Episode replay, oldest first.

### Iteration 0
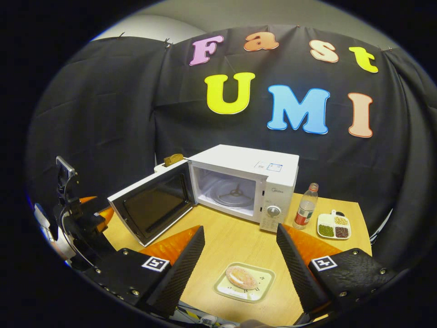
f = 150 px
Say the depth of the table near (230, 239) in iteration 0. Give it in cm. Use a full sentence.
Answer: The depth of the table near (230, 239) in iteration 0 is 45.3 cm.

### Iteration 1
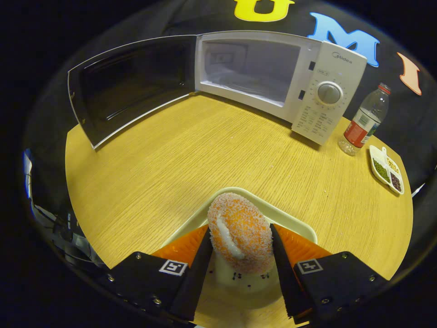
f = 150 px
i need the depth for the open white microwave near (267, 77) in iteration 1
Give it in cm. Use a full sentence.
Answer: The open white microwave near (267, 77) in iteration 1 has a depth from the camera of 28.3 cm.
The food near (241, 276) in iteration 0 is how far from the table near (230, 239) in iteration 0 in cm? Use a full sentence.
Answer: The 3D distance between the table near (230, 239) in iteration 0 and the food near (241, 276) in iteration 0 comes to 17.9 cm.
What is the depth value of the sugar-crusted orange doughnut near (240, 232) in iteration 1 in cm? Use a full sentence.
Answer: Seen from the camera, the sugar-crusted orange doughnut near (240, 232) in iteration 1 lies at a depth of 11.3 cm.
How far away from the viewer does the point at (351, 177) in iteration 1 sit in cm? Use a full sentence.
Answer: The range from the camera to the point at (351, 177) in iteration 1 is 20.8 cm.
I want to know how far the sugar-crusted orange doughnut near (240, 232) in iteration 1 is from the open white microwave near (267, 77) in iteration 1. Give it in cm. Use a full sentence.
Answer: The vector from the sugar-crusted orange doughnut near (240, 232) in iteration 1 to the open white microwave near (267, 77) in iteration 1 has a length of 36.3 cm.
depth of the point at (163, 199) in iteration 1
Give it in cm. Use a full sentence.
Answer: The depth of the point at (163, 199) in iteration 1 is 19.0 cm.
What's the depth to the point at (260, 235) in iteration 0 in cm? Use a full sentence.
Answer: The picture puts the point at (260, 235) in iteration 0 at a depth of 45.5 cm.
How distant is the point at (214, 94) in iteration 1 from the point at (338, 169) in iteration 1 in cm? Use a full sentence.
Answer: As the crow flies, the point at (338, 169) in iteration 1 to the point at (214, 94) in iteration 1 is 40.9 cm.
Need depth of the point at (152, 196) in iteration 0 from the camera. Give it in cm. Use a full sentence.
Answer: By my estimate, the point at (152, 196) in iteration 0 is 44.4 cm from the camera.
